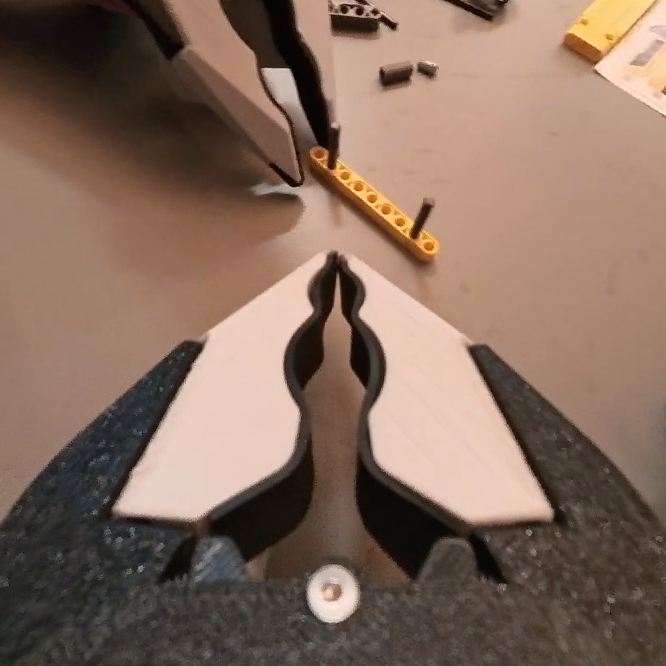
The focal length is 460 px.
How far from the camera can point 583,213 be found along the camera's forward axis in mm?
206

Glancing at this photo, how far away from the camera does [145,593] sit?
0.179 feet

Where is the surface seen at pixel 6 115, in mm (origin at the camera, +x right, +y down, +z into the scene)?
(-146, -99, 202)

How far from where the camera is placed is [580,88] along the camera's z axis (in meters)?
0.231

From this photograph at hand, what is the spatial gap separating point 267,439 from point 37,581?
34 mm

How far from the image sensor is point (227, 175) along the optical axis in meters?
0.200

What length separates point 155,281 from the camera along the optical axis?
0.599ft

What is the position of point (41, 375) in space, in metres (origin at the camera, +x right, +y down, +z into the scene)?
(-0.104, 0.014, 0.168)

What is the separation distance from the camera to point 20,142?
0.198 meters

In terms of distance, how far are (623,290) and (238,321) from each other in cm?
17.4

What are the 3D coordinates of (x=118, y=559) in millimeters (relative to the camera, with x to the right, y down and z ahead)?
(-27, 28, 62)

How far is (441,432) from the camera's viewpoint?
78mm

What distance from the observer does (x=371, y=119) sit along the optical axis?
216mm

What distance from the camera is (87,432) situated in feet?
0.259
